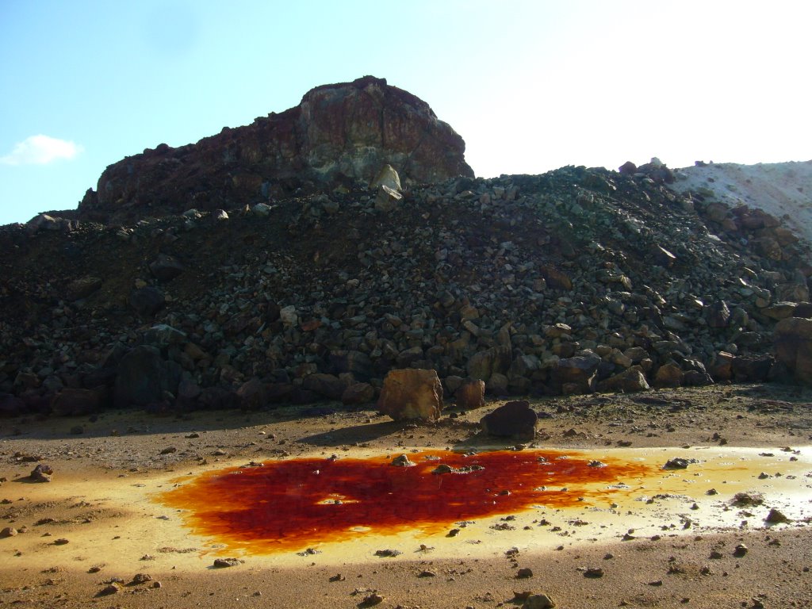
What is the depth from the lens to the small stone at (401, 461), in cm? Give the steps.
Edges: (390, 462), (415, 464)
Physical size across the view ≈ 38.7 cm
Size in the image = √((415 − 390)² + (464 − 462)²) = 25 px
Focal length ≈ 710 px
Distance = focal length × physical size / size in the image = 710 × 38.7 / 25 = 1099.1 cm
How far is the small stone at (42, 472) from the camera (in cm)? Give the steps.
Edges: (30, 473), (52, 473)
Physical size across the view ≈ 33.2 cm
Size in the image = 52 − 30 = 22 px
Distance = focal length × physical size / size in the image = 710 × 33.2 / 22 = 1071.5 cm
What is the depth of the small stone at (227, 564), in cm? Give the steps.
Edges: (212, 564), (243, 562)
Physical size across the view ≈ 28.9 cm
Size in the image = √((243 − 212)² + (564 − 562)²) = 31 px
Distance = focal length × physical size / size in the image = 710 × 28.9 / 31 = 661.9 cm
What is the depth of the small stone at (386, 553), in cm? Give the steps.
Edges: (374, 553), (401, 553)
Physical size across the view ≈ 25.5 cm
Size in the image = 401 − 374 = 27 px
Distance = focal length × physical size / size in the image = 710 × 25.5 / 27 = 670.6 cm
